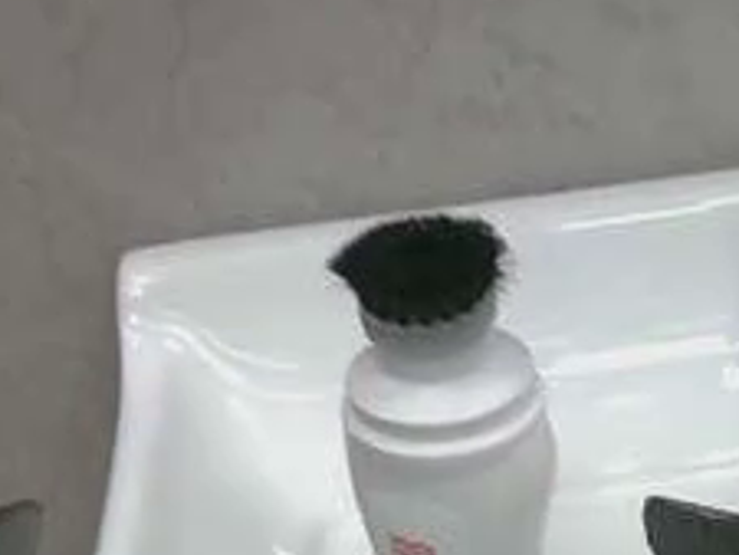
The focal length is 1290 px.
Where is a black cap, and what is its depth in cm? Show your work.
Location: (422, 267)
Edge pixels: (345, 282), (504, 259)
Span in the image = √((504 - 345)² + (282 - 259)²) = 161 px
Actual span ≈ 3.0 cm
Depth = focal length · actual span / span in the image = 1290 · 3.0 / 161 = 24.0 cm
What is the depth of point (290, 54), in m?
0.44
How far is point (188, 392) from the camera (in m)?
0.42
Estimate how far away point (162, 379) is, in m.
0.42
